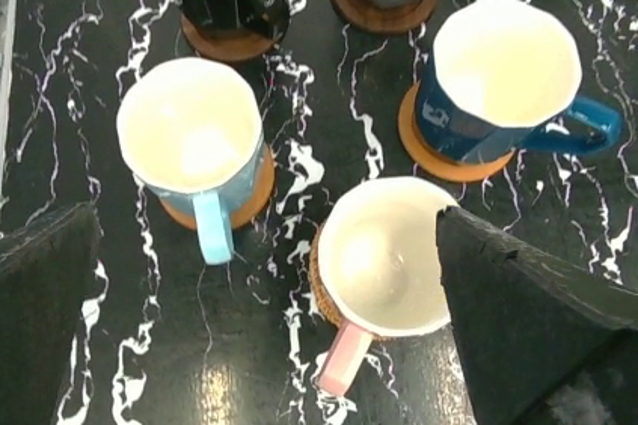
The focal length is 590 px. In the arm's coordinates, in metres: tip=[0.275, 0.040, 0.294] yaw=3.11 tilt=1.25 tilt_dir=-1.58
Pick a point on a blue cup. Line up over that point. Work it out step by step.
Blue cup: at (187, 119)
Spot straight below the gripper: (290, 323)
Offset right in the picture ~ -0.060 m
Offset up in the picture ~ 0.110 m
Picture right, in the arm's axes = (cos(yaw), sin(yaw)) = (cos(3.11), sin(3.11)) = (-1.000, 0.032)
Picture up, in the arm's axes = (-sin(yaw), cos(yaw)) = (-0.032, -1.000)
Move = offset right * picture right + offset up * picture up = -0.060 * (-1.000, 0.032) + 0.110 * (-0.032, -1.000) = (0.056, -0.112) m
Goal = tip + move = (0.275, 0.040) + (0.056, -0.112) = (0.331, -0.072) m
Distance to move = sqrt(0.056**2 + (-0.112)**2) = 0.125 m
Lined up to begin with (within 0.02 m)? 0.125 >= 0.02, so no
